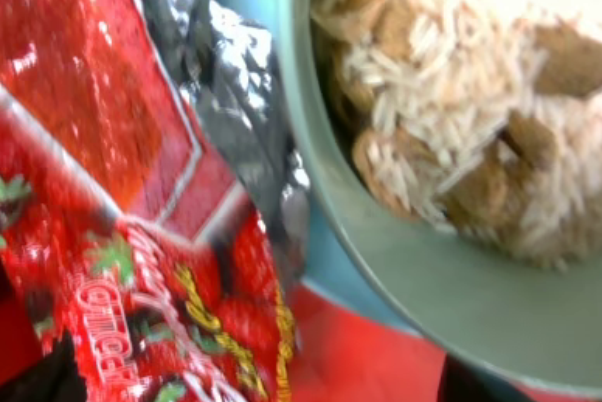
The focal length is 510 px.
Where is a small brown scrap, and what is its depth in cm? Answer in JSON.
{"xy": [582, 61], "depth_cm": 8.6}
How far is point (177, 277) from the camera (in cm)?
9.4
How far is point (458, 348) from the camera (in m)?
0.072
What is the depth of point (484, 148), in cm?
8.8
